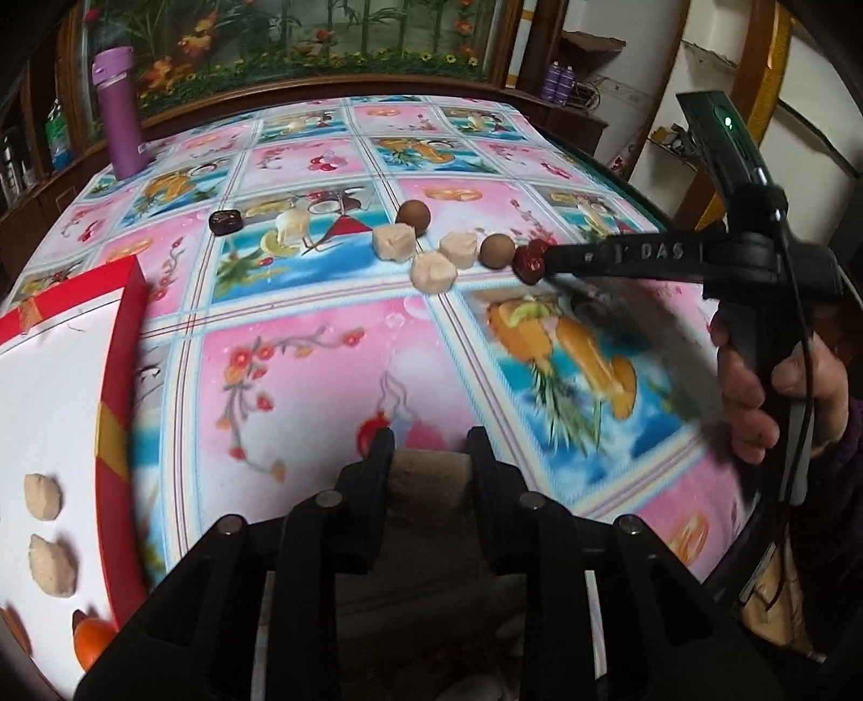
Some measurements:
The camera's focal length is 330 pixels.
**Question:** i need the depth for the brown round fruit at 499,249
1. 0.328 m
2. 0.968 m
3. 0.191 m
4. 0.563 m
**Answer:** 3

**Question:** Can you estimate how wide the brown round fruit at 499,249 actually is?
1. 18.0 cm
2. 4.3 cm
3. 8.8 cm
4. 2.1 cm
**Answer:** 4

